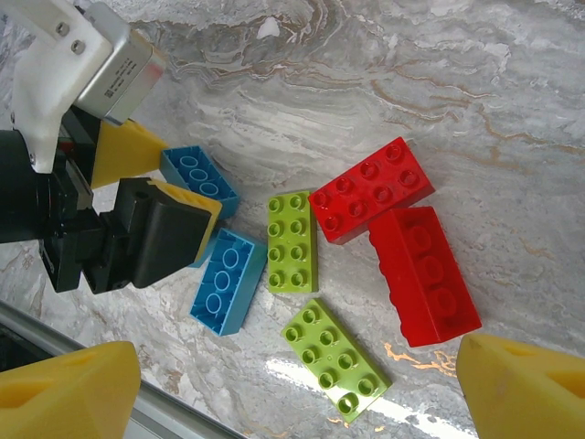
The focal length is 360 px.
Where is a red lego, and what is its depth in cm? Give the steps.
Position in the image: (430, 294)
Edges: (395, 210), (446, 341)
Size in the image = sqrt((446 - 395)**2 + (341 - 210)**2) = 141 px
Physical size ~ 6.3 cm
Depth = focal length * physical size / size in the image = 360 * 6.3 / 141 = 16.1 cm
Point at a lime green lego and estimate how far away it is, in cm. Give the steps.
Position in the image: (352, 381)
Edges: (295, 316), (370, 403)
Size in the image = sqrt((370 - 295)**2 + (403 - 316)**2) = 115 px
Physical size ~ 6.2 cm
Depth = focal length * physical size / size in the image = 360 * 6.2 / 115 = 19.4 cm
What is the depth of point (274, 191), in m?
0.251
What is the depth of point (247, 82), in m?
0.279
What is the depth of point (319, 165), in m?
0.236
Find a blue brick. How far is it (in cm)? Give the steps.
Position in the image: (232, 274)
Edges: (204, 275), (254, 293)
Size in the image = sqrt((254 - 204)**2 + (293 - 275)**2) = 53 px
Physical size ~ 3.7 cm
Depth = focal length * physical size / size in the image = 360 * 3.7 / 53 = 25.1 cm
